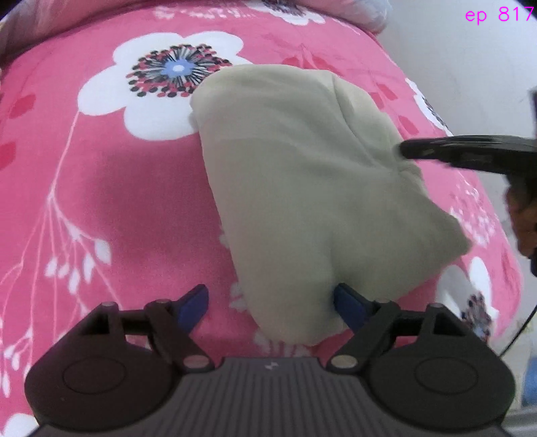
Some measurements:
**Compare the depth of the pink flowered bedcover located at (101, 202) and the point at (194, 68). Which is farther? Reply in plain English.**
The more distant is the point at (194, 68).

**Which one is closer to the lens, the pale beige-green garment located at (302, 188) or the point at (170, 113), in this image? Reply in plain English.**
The pale beige-green garment located at (302, 188) is the nearer one.

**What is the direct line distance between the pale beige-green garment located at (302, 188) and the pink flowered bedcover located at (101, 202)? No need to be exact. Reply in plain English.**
Estimated: 6 inches.

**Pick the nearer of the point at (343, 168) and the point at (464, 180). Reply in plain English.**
The closer one is the point at (343, 168).

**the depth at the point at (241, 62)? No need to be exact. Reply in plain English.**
The camera is 11 inches from the point at (241, 62).

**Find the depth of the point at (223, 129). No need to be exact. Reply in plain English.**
I'd estimate 7 inches.

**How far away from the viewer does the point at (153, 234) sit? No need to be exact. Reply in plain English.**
The camera is 7 inches from the point at (153, 234).

